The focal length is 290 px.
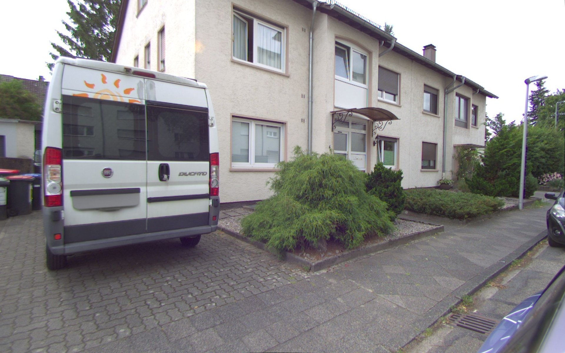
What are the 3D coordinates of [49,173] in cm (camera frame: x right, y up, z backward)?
(-246, -1, -313)

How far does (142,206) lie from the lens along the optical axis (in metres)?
3.64

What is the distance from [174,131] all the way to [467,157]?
16.1m

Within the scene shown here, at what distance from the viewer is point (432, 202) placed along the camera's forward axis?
26.0 ft

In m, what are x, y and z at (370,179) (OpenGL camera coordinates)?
(2.04, -0.13, -6.55)

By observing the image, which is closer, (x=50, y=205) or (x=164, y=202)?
(x=50, y=205)

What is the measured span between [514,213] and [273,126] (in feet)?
27.2

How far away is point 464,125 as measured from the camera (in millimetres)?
16594

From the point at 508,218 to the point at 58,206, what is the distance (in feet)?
34.1

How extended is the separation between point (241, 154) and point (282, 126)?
5.36ft

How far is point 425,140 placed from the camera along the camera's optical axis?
14.6 m

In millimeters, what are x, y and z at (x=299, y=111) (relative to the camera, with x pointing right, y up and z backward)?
(660, 1861, -9133)

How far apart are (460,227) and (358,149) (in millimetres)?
4632

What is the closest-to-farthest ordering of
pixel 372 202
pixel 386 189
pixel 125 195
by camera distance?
1. pixel 125 195
2. pixel 372 202
3. pixel 386 189

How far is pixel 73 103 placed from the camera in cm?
314

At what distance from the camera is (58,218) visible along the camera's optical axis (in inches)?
117

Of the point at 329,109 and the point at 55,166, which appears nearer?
the point at 55,166

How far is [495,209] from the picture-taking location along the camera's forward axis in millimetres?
8872

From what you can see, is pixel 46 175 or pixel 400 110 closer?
pixel 46 175

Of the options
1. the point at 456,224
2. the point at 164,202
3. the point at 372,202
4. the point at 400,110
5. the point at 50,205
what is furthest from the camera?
the point at 400,110

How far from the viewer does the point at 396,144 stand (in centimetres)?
1306

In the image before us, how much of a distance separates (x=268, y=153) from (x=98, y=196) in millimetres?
5658

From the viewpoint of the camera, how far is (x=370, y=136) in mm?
10427
